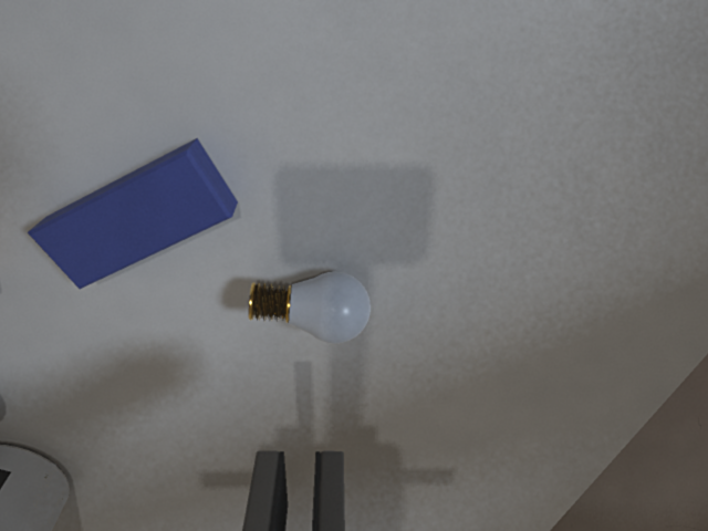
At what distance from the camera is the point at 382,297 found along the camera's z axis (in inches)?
8.76

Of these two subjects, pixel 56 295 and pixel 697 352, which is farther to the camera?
pixel 697 352

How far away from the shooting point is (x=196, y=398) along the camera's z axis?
9.77 inches

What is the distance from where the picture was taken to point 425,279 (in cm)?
21.9

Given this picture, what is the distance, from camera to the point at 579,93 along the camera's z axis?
18.1 centimetres

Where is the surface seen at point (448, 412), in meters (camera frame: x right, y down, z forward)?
(0.053, 0.082, 0.265)

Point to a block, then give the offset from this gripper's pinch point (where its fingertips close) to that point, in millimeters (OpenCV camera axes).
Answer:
[136,216], offset (-67, -81, 38)

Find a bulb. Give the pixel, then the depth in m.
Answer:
(316, 305), 0.191 m

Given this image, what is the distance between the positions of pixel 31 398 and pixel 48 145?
143 millimetres

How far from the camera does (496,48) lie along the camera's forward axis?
17.1 centimetres

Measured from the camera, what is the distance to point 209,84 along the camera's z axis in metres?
0.170

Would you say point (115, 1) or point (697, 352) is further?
point (697, 352)

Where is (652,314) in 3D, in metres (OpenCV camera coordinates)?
(0.147, 0.024, 0.238)

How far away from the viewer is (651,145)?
0.193 metres

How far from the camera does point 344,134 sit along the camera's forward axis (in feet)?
0.598

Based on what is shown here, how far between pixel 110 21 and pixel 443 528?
1.123 feet

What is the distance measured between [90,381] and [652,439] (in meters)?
0.465

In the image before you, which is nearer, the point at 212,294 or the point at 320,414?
the point at 212,294

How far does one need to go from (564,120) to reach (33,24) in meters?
0.195
